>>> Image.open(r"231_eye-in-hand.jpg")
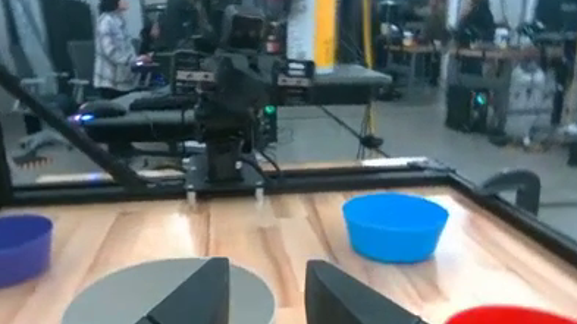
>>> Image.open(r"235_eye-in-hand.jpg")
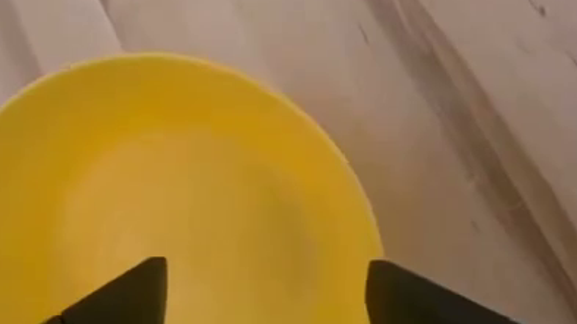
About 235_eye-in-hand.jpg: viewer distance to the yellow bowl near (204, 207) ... 17 centimetres.
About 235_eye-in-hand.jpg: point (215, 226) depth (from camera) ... 17 centimetres.
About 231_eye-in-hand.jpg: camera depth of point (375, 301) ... 8 centimetres.
